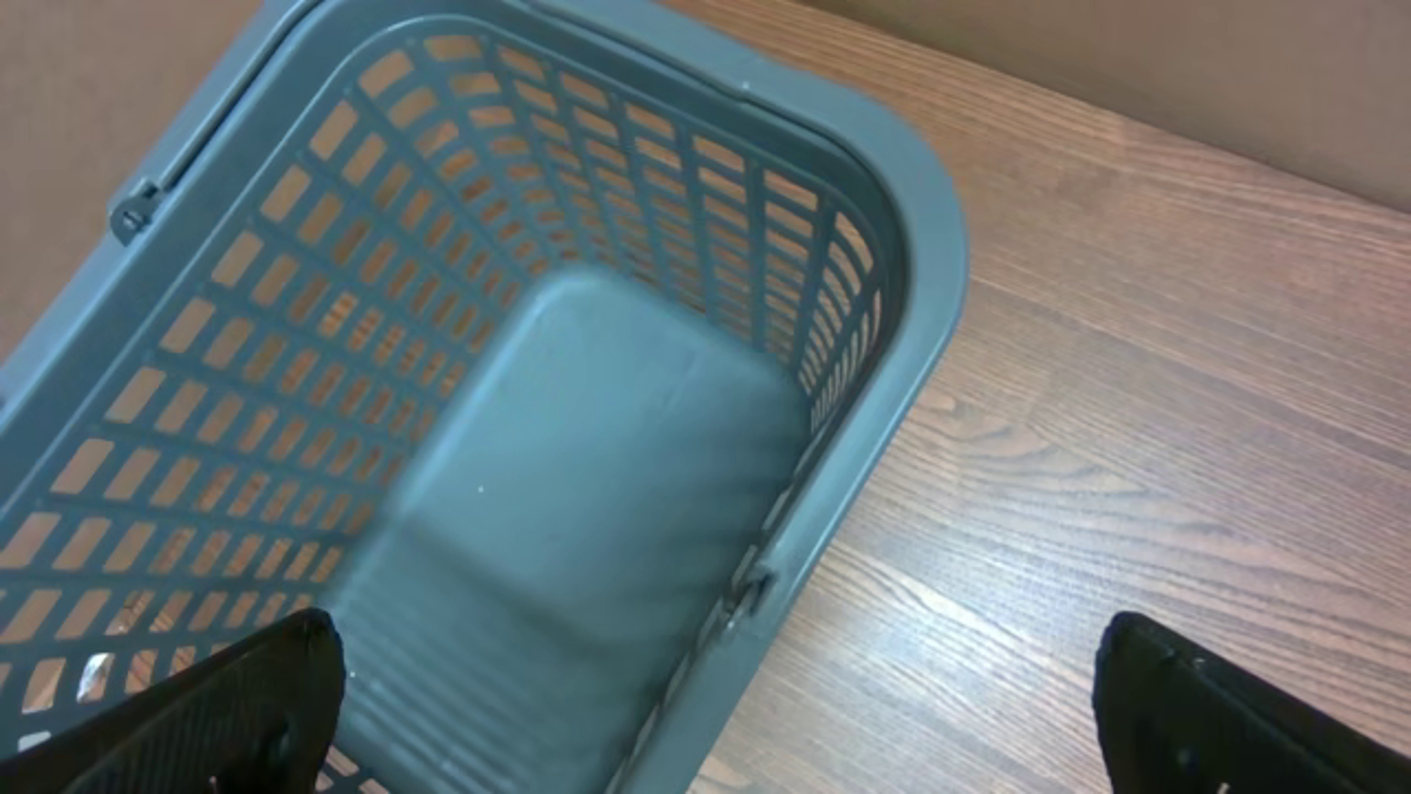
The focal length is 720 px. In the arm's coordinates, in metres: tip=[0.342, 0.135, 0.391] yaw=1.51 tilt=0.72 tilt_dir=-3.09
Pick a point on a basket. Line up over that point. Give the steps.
Basket: pixel (457, 190)
Spot straight below the gripper: (744, 617)
Offset right in the picture ≈ -0.161 m
Offset up in the picture ≈ 0.215 m
Picture right, in the arm's axes = (cos(yaw), sin(yaw)) = (cos(1.51), sin(1.51)) = (0.061, 0.998)
Picture up, in the arm's axes = (-sin(yaw), cos(yaw)) = (-0.998, 0.061)
Move = offset right × picture right + offset up × picture up = -0.161 × (0.061, 0.998) + 0.215 × (-0.998, 0.061) = (-0.224, -0.148) m
Target = tip + move = (0.342, 0.135) + (-0.224, -0.148) = (0.118, -0.013) m
Length of the move = √((-0.224)² + (-0.148)²) = 0.268 m
Lined up already (within 0.02 m)? 0.268 ≥ 0.02, so no
